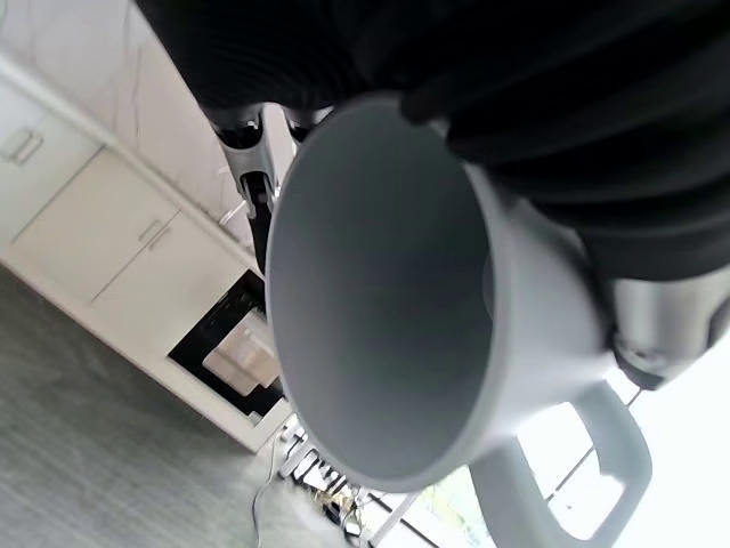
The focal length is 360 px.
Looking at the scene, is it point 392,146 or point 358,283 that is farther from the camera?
point 358,283

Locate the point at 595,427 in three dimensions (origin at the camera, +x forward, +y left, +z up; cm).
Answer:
(10.9, -6.8, -4.0)

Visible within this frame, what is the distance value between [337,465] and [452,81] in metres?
0.09

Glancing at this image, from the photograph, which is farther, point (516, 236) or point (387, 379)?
point (387, 379)

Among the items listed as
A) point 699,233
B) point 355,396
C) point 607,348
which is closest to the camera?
point 699,233

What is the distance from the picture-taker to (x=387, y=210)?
12.4cm

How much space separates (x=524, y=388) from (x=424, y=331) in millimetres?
67

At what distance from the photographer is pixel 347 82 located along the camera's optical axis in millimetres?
76

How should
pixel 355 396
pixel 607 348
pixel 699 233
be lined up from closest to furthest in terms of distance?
pixel 699 233 < pixel 607 348 < pixel 355 396

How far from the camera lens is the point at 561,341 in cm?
7.4

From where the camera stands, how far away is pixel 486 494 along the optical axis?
8.9 cm

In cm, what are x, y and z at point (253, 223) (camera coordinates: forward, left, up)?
(16.3, 5.4, 3.3)

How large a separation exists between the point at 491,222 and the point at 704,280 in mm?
40

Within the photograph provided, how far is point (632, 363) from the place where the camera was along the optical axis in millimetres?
87

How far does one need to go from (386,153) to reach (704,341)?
8.7 cm

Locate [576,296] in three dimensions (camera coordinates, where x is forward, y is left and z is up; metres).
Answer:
(0.075, -0.042, 0.000)

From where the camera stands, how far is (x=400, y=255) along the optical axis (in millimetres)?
134

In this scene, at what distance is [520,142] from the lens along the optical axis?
0.05m

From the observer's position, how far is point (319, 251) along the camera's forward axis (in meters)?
0.12

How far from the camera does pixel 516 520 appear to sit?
8.6cm

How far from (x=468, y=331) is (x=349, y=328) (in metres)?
0.04
